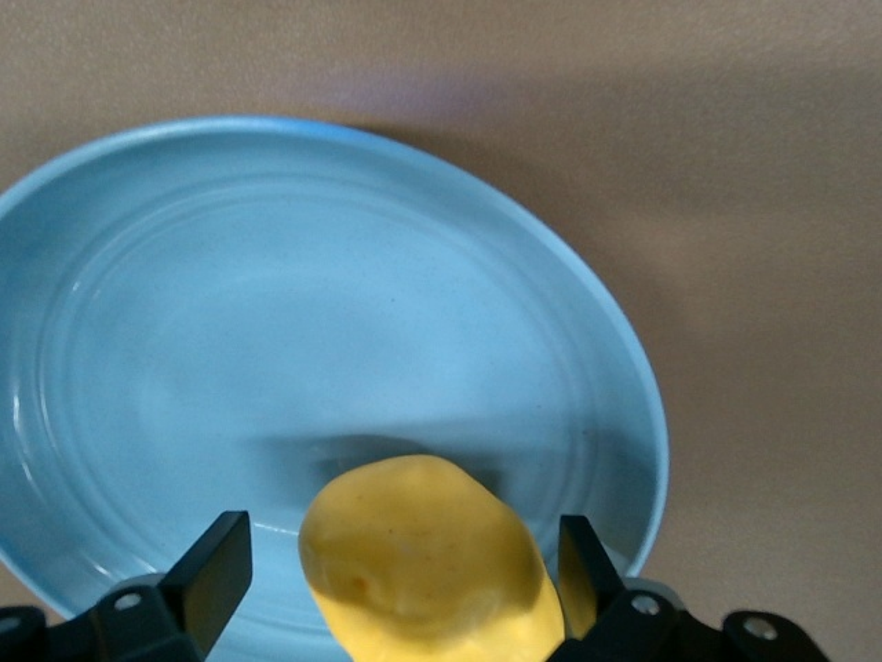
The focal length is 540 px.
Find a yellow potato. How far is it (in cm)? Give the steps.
Position in the image: (423, 571)
Edges: (301, 558), (540, 558)
Size in pixels = 540 - 301 = 239 px
Physical size ≈ 6.5 cm
Distance = focal length · physical size / size in pixels = 540 · 6.5 / 239 = 14.7 cm
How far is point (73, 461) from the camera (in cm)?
17.0
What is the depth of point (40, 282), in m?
0.140
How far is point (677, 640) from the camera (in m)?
0.099
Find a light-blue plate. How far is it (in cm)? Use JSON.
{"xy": [255, 306], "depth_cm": 15.1}
